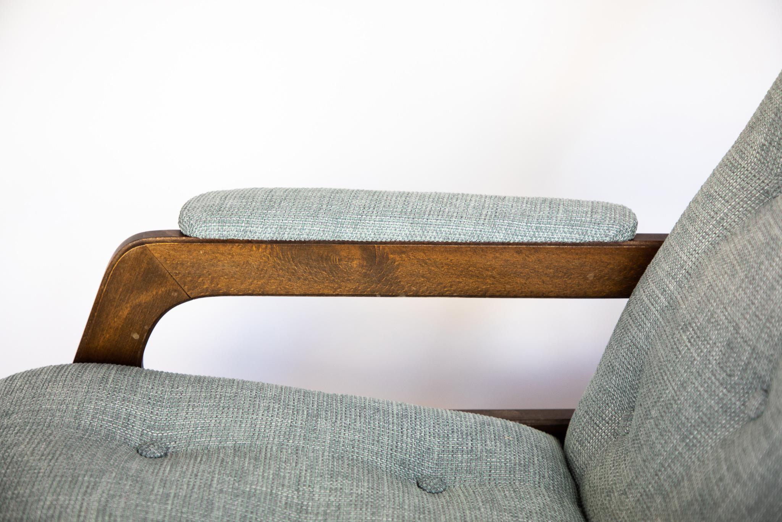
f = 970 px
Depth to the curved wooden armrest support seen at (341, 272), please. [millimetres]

It's roughly 767 millimetres from the lens.

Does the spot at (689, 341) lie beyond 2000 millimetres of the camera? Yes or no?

no

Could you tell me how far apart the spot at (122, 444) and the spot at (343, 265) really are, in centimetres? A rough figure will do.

It's about 22 centimetres.

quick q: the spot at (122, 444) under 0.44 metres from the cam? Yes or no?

no

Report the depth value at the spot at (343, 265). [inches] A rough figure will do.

About 30 inches from the camera.

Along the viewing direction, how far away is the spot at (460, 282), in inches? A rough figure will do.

31 inches, roughly.

